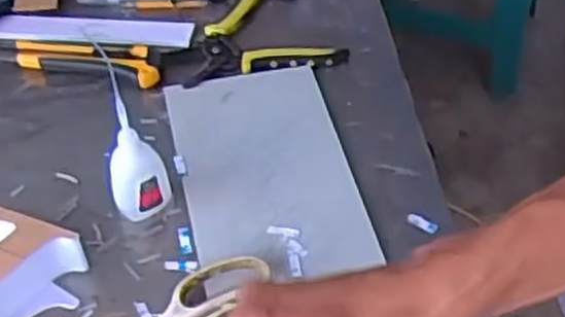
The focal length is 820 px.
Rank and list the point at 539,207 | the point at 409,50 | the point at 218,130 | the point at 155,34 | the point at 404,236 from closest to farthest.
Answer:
the point at 539,207 → the point at 404,236 → the point at 218,130 → the point at 155,34 → the point at 409,50

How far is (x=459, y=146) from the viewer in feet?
5.712

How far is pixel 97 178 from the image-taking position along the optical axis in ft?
2.289

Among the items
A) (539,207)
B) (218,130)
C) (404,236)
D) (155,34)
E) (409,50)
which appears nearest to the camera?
(539,207)

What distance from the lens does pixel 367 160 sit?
0.711m

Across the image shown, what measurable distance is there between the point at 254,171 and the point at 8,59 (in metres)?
0.263

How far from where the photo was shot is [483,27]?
6.204 ft

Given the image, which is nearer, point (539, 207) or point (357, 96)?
point (539, 207)

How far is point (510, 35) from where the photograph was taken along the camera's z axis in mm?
1927

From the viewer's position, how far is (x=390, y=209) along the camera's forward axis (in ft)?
2.195

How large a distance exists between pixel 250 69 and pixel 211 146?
4.15 inches

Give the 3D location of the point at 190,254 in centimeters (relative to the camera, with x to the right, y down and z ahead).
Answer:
(-7.0, 7.5, 64.1)

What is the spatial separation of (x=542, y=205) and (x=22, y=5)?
24.22 inches

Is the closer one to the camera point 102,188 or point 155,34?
point 102,188

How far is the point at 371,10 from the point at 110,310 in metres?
0.417

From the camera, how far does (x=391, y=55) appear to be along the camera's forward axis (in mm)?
814

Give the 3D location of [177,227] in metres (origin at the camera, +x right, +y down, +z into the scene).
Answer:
(-0.082, 0.056, 0.659)

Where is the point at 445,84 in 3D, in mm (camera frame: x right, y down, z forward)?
(360, -163, 1800)

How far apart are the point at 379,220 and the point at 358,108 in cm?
13.9

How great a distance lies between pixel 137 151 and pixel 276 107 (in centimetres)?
15.8

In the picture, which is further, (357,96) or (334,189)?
(357,96)

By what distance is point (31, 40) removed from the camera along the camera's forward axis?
0.798m

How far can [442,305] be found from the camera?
1.160ft
